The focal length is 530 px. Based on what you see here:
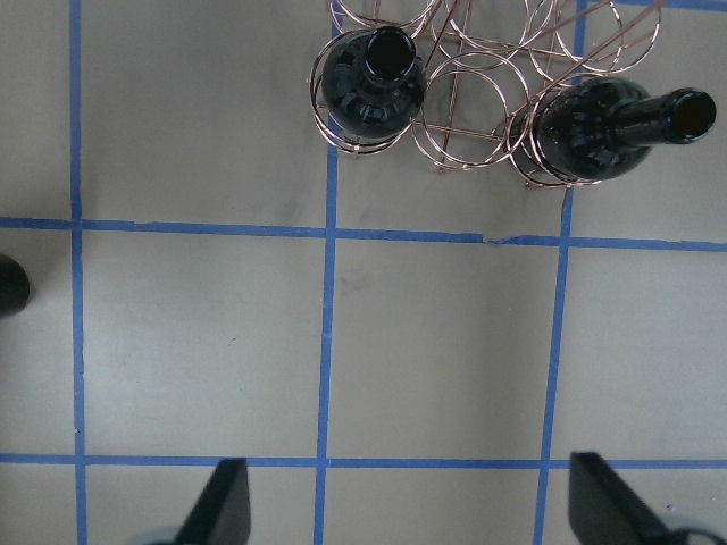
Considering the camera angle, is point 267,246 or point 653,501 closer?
point 267,246

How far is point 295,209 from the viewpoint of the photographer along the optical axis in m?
0.52

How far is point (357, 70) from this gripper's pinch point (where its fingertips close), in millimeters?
242

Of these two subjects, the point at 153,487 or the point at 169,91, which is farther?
the point at 153,487

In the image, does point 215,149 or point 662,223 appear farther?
point 662,223

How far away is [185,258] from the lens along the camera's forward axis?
0.52m

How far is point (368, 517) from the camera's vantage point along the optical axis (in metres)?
0.56

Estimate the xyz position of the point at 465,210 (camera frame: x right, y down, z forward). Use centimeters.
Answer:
(10.0, -6.2, 53.0)

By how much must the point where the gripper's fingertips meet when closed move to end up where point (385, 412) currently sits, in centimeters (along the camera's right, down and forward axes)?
(0.9, 8.8, 38.7)

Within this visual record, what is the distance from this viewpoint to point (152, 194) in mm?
510

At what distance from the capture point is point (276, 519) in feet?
1.81

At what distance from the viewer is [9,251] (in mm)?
508

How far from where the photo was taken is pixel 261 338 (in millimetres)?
532

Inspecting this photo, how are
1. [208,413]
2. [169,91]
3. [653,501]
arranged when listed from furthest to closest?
[653,501] → [208,413] → [169,91]

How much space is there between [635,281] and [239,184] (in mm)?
416

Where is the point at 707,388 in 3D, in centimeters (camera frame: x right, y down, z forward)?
(36.8, 12.5, 56.7)

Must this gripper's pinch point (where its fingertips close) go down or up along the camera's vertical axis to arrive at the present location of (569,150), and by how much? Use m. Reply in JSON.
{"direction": "up", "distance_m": 0.143}

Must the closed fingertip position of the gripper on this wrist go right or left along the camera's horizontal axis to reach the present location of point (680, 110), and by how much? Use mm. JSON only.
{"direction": "right", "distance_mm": 153}

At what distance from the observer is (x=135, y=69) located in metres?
0.50

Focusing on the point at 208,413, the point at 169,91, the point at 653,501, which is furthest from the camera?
the point at 653,501

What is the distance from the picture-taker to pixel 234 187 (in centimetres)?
51.4

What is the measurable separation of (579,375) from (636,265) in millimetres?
129

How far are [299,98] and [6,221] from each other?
30.5 cm

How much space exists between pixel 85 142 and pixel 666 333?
0.62 metres

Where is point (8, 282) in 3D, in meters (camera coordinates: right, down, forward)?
(-0.325, 0.009, 0.478)

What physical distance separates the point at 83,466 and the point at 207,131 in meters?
0.36

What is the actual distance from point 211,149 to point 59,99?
14.8cm
